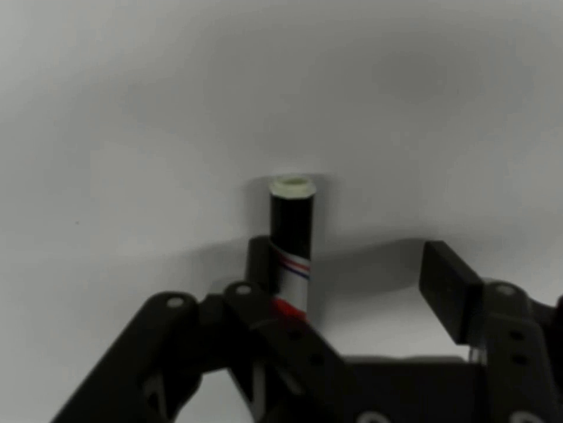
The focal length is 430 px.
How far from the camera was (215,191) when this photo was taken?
15.8 cm

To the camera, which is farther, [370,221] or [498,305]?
[370,221]

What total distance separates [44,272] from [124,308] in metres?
0.033

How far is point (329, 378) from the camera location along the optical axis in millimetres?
82

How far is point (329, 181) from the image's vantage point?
0.524 ft

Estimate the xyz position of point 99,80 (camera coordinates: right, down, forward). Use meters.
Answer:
(-0.060, -0.043, 0.141)

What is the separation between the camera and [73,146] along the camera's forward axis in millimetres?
148

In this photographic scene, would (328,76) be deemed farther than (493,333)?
Yes

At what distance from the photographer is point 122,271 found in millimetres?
167

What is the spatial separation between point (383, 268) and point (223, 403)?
0.096 m

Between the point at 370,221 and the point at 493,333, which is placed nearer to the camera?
the point at 493,333

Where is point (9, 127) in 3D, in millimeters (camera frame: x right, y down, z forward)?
(-92, -29, 144)

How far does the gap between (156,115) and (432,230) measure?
0.112 meters

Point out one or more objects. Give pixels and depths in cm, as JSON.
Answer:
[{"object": "marker", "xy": [291, 224], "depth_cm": 14.8}]

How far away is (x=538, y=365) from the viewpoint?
87mm

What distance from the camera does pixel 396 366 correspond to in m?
0.096

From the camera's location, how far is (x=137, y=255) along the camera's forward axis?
165mm

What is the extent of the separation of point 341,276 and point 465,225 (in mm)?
52
